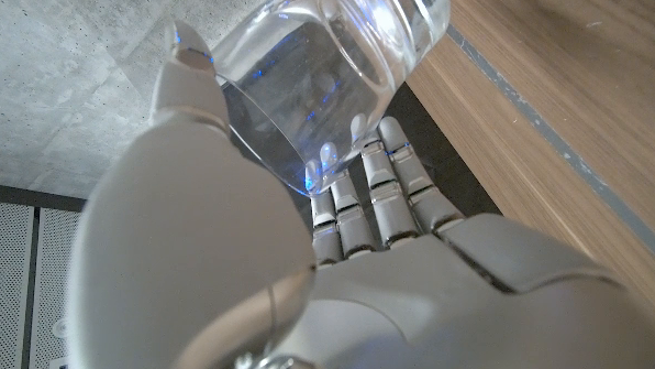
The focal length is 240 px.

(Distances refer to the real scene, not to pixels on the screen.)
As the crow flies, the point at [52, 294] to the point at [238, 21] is 1.25m.
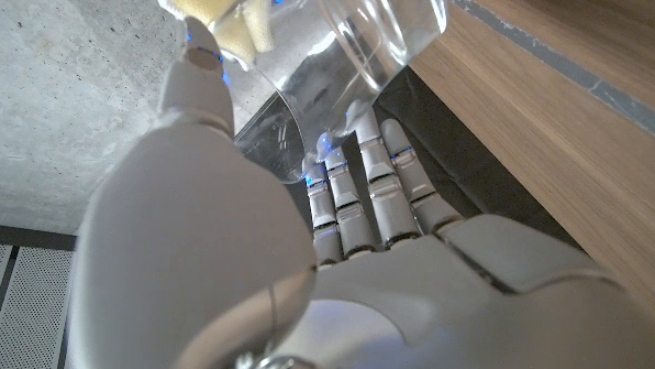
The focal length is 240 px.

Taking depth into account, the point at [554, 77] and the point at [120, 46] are 1.01m apart.
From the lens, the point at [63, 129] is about 0.83m away.
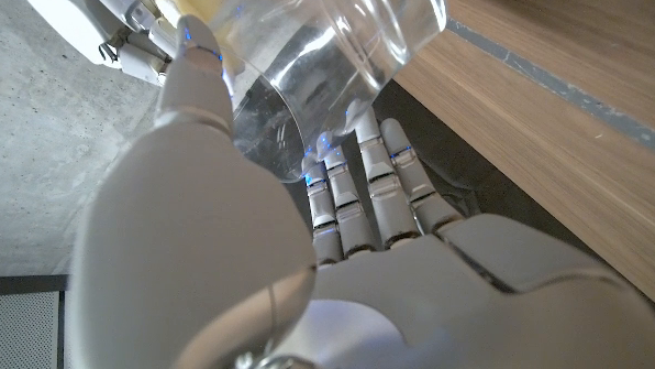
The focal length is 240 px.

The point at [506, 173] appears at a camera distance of 0.43m.
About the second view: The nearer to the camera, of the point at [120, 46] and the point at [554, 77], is the point at [554, 77].
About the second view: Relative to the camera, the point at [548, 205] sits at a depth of 0.38m.
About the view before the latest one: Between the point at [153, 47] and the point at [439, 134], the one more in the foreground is the point at [439, 134].
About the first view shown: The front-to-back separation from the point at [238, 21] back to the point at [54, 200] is 0.27m.
